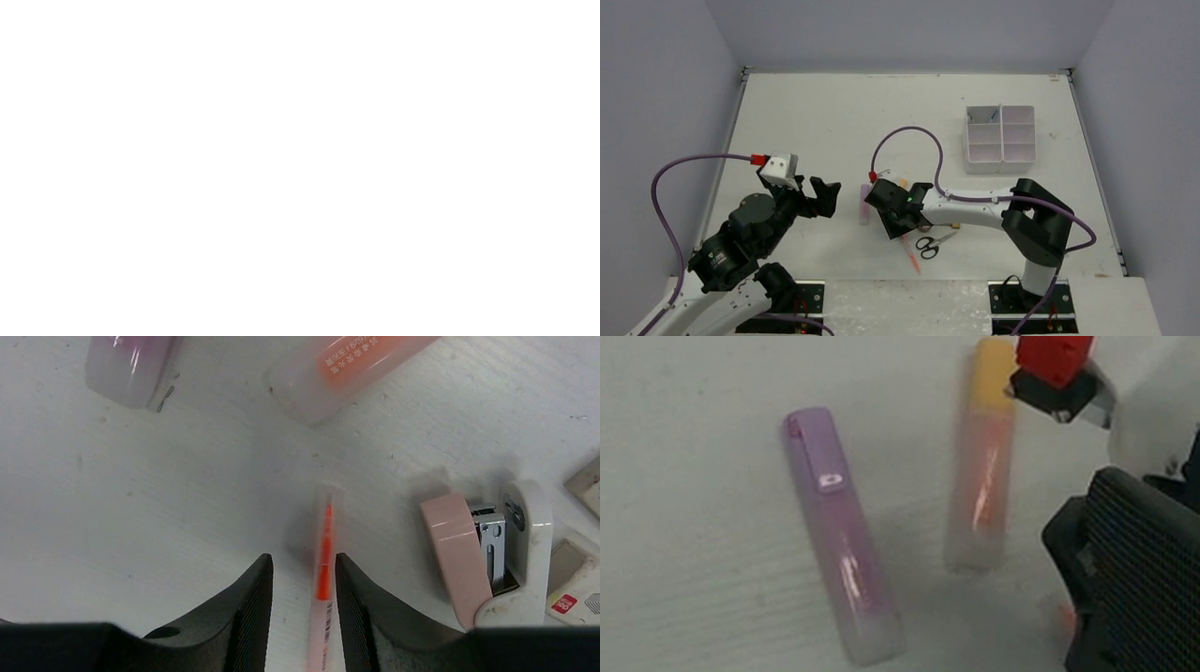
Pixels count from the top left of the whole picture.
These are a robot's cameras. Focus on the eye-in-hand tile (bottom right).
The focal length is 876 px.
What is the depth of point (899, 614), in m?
0.387
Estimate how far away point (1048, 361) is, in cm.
27.1
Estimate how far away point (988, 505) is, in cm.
40.8
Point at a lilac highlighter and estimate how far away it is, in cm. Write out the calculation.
Pixel: (842, 534)
Endpoints: (802, 411), (880, 661)
Span in pixels = sqrt((880 - 802)^2 + (661 - 411)^2) = 262 px
Physical span: about 11.7 cm
Distance = focal length * physical span / span in pixels = 876 * 11.7 / 262 = 39.1 cm
